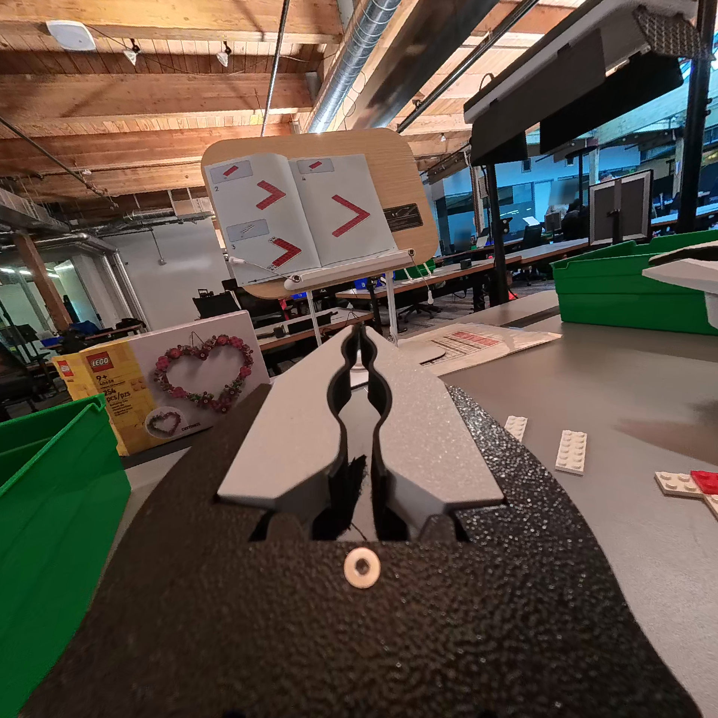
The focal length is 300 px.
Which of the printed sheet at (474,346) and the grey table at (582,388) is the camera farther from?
the printed sheet
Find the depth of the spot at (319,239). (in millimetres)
450 mm
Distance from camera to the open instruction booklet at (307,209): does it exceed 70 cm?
nope
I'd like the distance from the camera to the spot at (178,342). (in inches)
14.9 in
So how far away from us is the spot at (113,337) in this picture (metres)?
4.790 m
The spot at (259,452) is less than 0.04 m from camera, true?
nope
